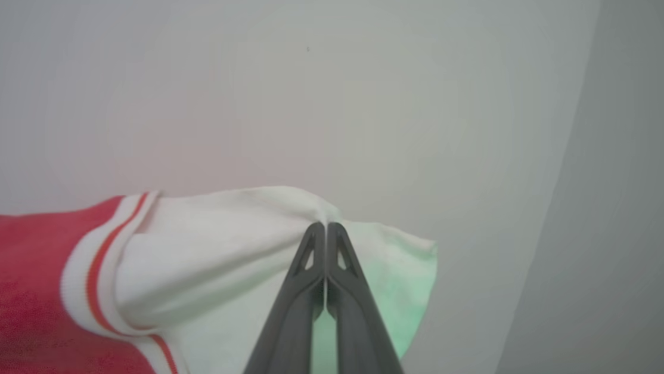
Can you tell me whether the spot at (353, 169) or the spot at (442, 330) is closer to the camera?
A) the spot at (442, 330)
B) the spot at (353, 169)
B
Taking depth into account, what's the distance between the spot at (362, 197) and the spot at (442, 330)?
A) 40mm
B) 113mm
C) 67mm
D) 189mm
D
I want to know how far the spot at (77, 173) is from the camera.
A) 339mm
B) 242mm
B
